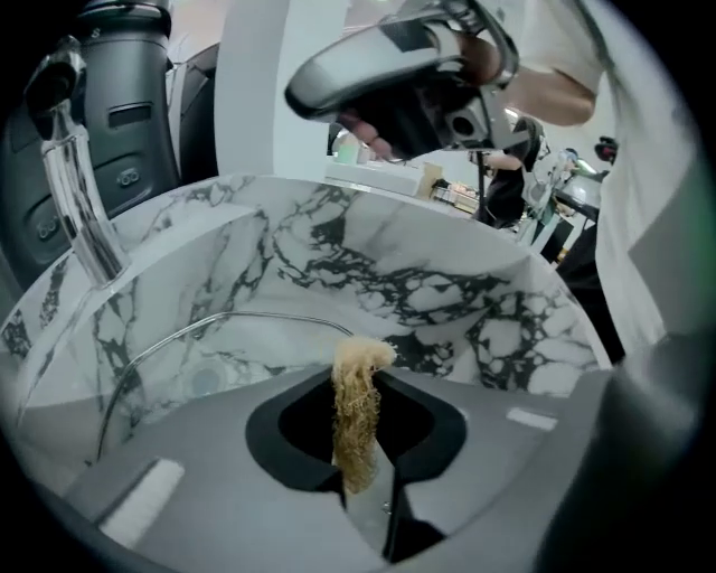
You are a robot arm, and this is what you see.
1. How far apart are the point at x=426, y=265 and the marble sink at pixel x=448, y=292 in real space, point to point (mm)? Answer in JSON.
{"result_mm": 44}
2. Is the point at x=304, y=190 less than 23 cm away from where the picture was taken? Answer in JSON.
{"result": true}
